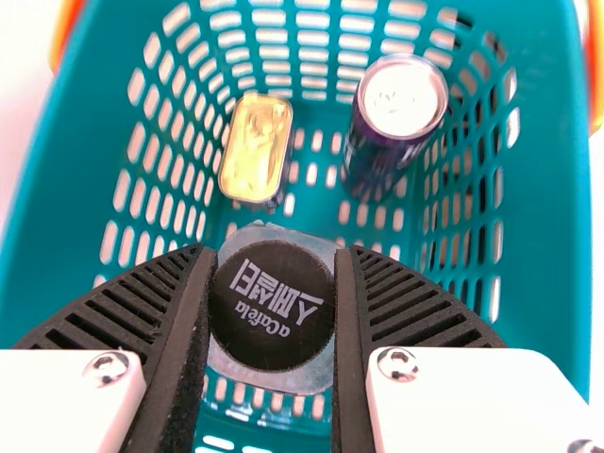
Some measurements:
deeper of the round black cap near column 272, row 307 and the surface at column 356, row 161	The surface at column 356, row 161
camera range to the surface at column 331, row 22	28.5 centimeters
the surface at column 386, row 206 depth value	37.1 centimeters
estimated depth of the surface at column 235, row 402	34.1 centimeters
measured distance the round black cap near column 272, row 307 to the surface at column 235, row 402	28.0 centimeters
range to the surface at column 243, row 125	34.8 centimeters
